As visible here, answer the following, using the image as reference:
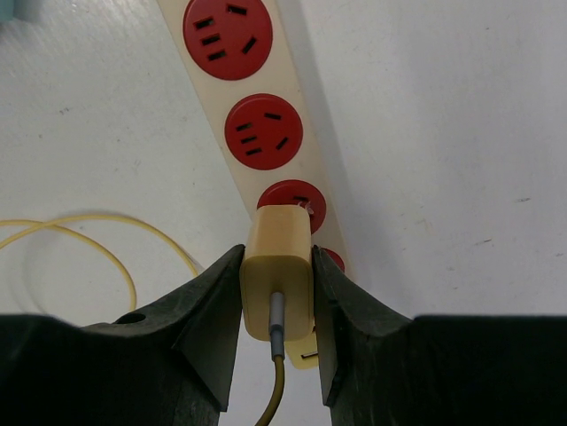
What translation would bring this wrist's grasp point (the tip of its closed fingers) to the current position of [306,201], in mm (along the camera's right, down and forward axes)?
(14, -24, 32)

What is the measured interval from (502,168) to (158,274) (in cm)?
23.5

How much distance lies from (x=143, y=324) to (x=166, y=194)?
153 mm

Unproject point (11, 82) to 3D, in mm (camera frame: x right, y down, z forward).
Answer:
(-143, -66, 176)

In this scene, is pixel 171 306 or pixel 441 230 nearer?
pixel 171 306

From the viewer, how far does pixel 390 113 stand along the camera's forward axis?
0.190 m

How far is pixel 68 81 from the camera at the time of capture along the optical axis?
176 millimetres

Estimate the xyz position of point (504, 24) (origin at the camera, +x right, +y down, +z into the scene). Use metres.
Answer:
(0.106, -0.093, 0.170)

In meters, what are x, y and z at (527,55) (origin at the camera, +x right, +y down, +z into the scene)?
(0.123, -0.081, 0.178)

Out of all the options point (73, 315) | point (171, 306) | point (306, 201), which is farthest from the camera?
point (73, 315)

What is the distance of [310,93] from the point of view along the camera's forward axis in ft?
0.603

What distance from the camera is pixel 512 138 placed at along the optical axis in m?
0.200

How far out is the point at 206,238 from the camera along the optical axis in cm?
22.8

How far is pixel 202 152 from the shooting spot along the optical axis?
198 millimetres

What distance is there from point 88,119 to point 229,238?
0.105 meters

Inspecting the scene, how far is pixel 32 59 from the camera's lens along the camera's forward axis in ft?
0.560

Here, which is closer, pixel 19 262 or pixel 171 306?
pixel 171 306

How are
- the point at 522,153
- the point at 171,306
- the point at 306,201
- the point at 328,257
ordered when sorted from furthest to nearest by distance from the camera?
the point at 522,153, the point at 306,201, the point at 328,257, the point at 171,306

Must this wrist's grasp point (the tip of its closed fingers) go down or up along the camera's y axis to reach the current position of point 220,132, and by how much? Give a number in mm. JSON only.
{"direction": "up", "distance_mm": 56}

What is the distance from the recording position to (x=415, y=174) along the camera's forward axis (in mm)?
210

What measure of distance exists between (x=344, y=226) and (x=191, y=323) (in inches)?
6.40

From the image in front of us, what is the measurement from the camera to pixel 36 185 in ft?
0.673

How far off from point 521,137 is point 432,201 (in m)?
0.061

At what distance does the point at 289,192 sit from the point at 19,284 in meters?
0.211

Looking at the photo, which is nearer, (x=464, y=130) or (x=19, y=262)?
(x=464, y=130)

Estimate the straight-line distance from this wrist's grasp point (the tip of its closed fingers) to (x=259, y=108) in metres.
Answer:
0.066

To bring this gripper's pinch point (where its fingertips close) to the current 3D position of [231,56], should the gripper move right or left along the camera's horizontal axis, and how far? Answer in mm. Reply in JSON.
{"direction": "left", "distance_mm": 20}
